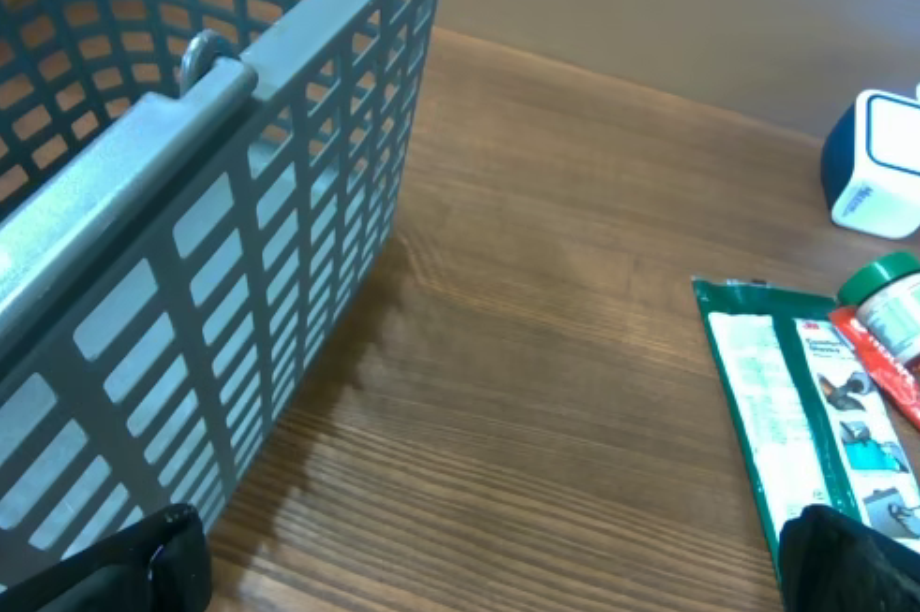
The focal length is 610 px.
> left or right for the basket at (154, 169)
left
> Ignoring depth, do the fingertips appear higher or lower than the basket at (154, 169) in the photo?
lower
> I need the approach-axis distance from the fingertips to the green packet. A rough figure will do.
266 millimeters
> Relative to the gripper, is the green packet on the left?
no
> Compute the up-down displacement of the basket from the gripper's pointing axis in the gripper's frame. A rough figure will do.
up: 47 millimeters
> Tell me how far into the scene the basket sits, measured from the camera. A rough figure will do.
120 millimeters
